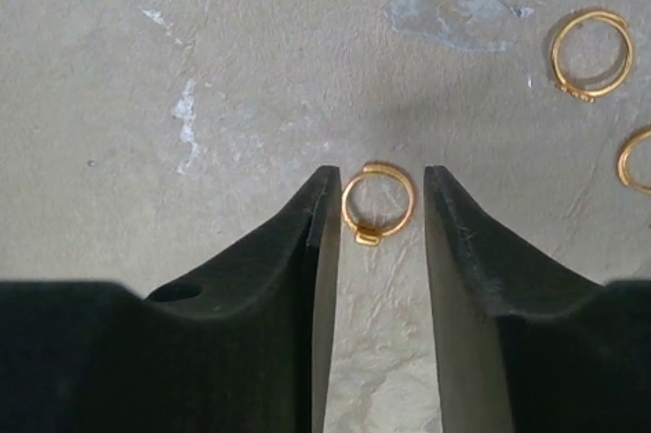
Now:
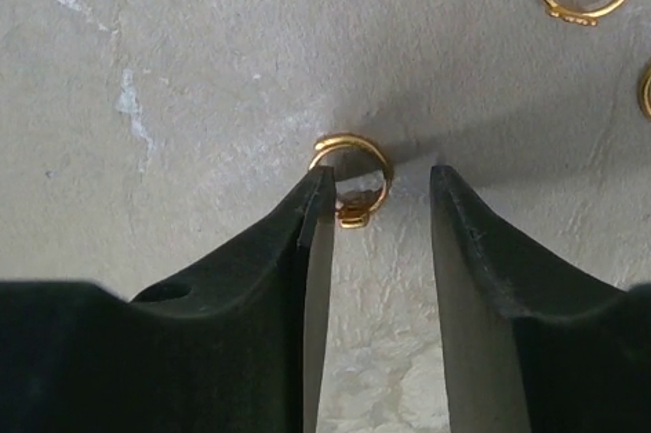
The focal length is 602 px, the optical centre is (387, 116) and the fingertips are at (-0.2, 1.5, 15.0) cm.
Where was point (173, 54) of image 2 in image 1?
[235, 73]
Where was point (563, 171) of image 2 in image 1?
[546, 218]
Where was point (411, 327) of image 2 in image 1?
[392, 343]
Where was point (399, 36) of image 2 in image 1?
[433, 88]
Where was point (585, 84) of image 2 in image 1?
[575, 148]
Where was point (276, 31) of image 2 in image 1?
[331, 67]
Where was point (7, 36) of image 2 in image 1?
[88, 36]
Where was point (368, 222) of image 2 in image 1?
[379, 243]
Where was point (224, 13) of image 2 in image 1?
[289, 46]
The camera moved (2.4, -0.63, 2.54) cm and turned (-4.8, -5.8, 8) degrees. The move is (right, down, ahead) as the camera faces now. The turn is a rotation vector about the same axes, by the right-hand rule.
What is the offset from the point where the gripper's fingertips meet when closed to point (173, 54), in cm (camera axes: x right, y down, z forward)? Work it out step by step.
In image 1: (235, 73)
Lens distortion: small
Without the rotation = (235, 73) rotated by (4.8, 5.8, -8) degrees = (289, 41)
Shift in x = 289 - 173 = 116 px
Pixels from centre = 289 - 387 = -98 px
Depth = (focal length × move right - pixels from centre × move ahead) / shift = (602 × 2.4 - (-98) × 2.54) / 116 = (1444.8 - (-248.92)) / 116 = 1693.72 / 116 = 14.6 cm
Right of the camera = (x - centre x) × depth / focal length = (173 - 387) × 14.6 / 602 = -5.2 cm
Down from the camera = (y - centre y) × depth / focal length = (54 - 116) × 14.6 / 602 = -1.5 cm
From the fingertips = (right, down, depth) - fingertips = (-5.2, -1.5, 14.6) - (-0.2, 1.5, 15.0) = (-5.0, -3.0, -0.4) cm
Between the fingers? no
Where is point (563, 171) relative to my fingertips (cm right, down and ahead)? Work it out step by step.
In image 1: (546, 218)
Lens distortion: small
Without the rotation = (546, 218) rotated by (4.8, 5.8, -8) degrees = (621, 142)
Shift in x = 621 - 563 = 58 px
Pixels from centre = 621 - 387 = 234 px
Depth = (focal length × move right - pixels from centre × move ahead) / shift = (602 × 2.4 - 234 × 2.54) / 58 = (1444.8 - 594.36) / 58 = 850.44 / 58 = 14.7 cm
Right of the camera = (x - centre x) × depth / focal length = (563 - 387) × 14.7 / 602 = 4.3 cm
Down from the camera = (y - centre y) × depth / focal length = (171 - 116) × 14.7 / 602 = 1.3 cm
From the fingertips = (right, down, depth) - fingertips = (4.3, 1.3, 14.7) - (-0.2, 1.5, 15.0) = (4.5, -0.2, -0.3) cm
Between the fingers? maybe
